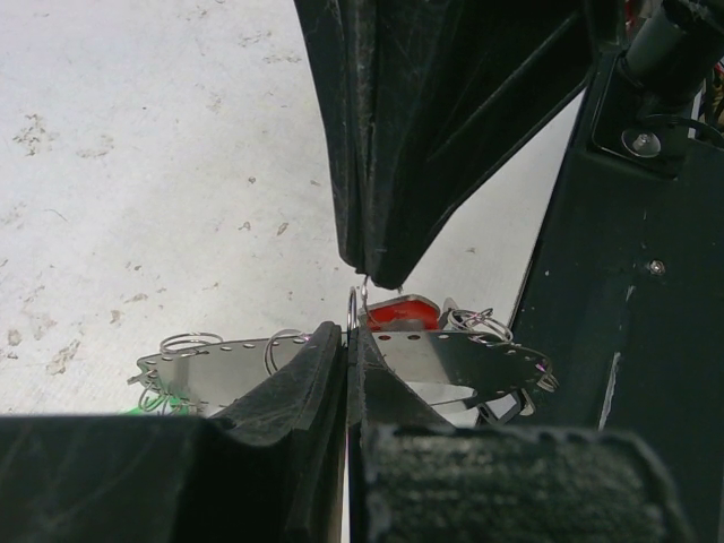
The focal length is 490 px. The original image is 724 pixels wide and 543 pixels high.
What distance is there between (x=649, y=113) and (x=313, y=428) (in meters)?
0.416

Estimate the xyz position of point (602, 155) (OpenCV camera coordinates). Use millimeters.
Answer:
(182, -88, 370)

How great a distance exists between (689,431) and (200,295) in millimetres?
299

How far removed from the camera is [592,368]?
293 millimetres

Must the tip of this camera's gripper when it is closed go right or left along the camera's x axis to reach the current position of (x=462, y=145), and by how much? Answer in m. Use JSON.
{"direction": "right", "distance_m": 0.029}

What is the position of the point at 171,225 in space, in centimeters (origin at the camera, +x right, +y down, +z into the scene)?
(-12.4, -3.0, 31.8)

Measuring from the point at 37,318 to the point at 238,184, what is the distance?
5.73 inches

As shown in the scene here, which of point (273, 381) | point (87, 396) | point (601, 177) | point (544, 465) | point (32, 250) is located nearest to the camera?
point (544, 465)

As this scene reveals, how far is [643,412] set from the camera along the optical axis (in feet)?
0.929

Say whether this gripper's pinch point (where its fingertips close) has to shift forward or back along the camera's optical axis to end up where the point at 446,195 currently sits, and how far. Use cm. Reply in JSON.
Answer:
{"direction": "back", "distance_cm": 2.3}

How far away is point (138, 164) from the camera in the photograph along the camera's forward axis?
0.338 metres

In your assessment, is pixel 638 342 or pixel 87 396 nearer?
pixel 87 396

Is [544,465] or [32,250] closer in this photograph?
[544,465]

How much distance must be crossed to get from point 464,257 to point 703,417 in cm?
16.9

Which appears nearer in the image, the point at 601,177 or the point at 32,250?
the point at 32,250

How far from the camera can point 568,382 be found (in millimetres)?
289

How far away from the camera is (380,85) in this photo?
101mm

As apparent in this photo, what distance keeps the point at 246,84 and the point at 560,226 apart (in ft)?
0.844

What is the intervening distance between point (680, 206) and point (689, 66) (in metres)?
0.107

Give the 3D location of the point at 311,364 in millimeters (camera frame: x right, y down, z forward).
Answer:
(-11, 20, 106)

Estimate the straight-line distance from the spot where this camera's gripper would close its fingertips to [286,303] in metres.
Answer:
0.156

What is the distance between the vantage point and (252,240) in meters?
0.317

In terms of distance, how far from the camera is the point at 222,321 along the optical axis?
0.291 meters

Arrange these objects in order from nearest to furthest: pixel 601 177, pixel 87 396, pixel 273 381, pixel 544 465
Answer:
pixel 544 465, pixel 273 381, pixel 87 396, pixel 601 177

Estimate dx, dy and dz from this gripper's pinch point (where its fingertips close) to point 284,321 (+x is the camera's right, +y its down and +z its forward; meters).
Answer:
(-0.042, 0.011, 0.144)

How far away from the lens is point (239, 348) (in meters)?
0.170

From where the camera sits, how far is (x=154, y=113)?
0.359 meters
